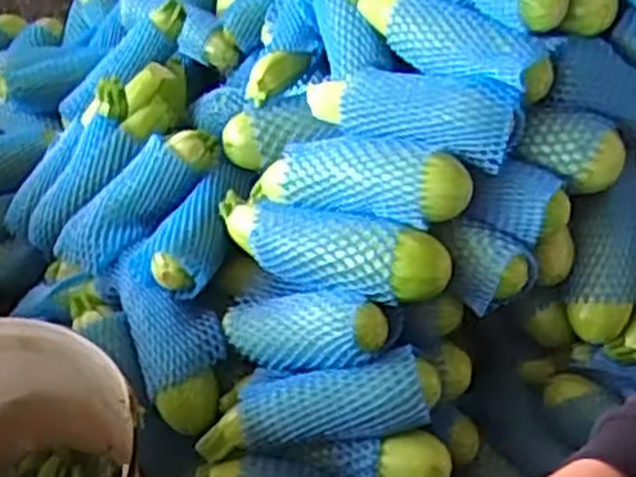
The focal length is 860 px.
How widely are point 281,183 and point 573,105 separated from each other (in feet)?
0.938

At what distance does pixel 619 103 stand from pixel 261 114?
359 mm

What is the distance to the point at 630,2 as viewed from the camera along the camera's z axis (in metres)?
0.812

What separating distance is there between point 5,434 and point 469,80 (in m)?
0.573

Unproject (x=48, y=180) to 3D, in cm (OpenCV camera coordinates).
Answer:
(-30.5, -6.6, 98.8)

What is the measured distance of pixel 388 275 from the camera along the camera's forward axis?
73.9cm

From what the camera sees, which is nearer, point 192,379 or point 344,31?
point 192,379

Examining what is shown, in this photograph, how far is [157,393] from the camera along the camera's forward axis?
805 mm

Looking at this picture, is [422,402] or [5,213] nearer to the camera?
[422,402]

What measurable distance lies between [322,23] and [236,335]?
0.342 metres

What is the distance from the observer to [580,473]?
376mm

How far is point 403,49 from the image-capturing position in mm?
837

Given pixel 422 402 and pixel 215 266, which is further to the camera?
pixel 215 266

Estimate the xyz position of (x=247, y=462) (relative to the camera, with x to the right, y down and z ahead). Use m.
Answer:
(-0.062, 0.199, 0.759)

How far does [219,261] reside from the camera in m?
0.842

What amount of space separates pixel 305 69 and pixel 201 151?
5.57 inches

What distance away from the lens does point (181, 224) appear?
0.825 meters

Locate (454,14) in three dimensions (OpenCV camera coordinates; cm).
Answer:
(12.9, -21.1, 81.1)

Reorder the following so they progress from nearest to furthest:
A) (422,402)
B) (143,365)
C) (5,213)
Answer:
1. (422,402)
2. (143,365)
3. (5,213)

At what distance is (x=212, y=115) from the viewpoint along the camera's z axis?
0.990 meters

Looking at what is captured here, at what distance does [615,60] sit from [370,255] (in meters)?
0.308

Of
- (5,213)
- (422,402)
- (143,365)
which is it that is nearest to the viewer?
(422,402)

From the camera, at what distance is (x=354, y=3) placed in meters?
0.887
